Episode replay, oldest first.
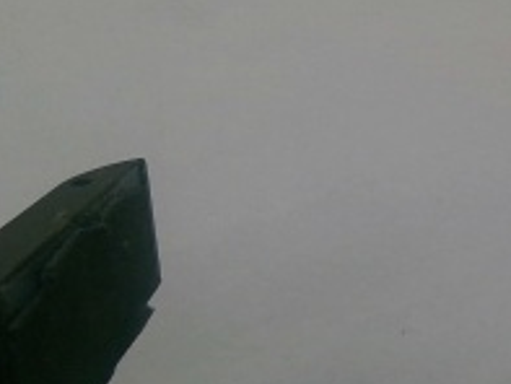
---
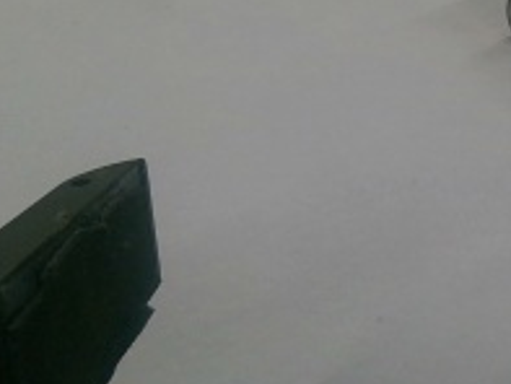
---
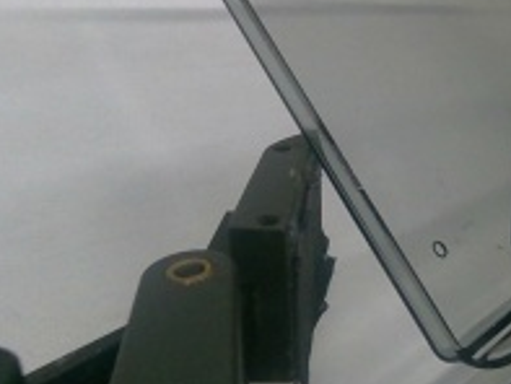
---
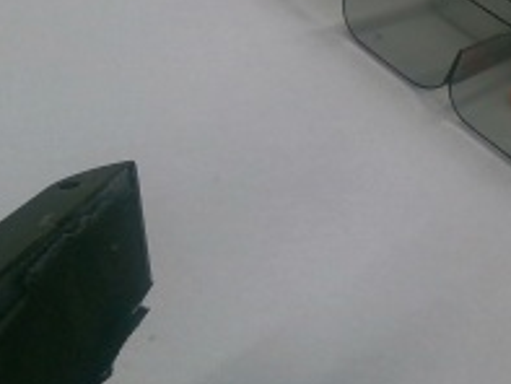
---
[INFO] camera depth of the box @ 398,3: 21 centimetres.
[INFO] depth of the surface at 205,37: 22 centimetres.
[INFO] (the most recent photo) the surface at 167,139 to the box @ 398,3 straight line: 10 centimetres.
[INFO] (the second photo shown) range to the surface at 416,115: 20 centimetres.
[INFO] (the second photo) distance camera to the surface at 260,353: 14 centimetres.
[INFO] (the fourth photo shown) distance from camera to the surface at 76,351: 8 centimetres.
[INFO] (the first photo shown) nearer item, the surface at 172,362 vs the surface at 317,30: The surface at 172,362.
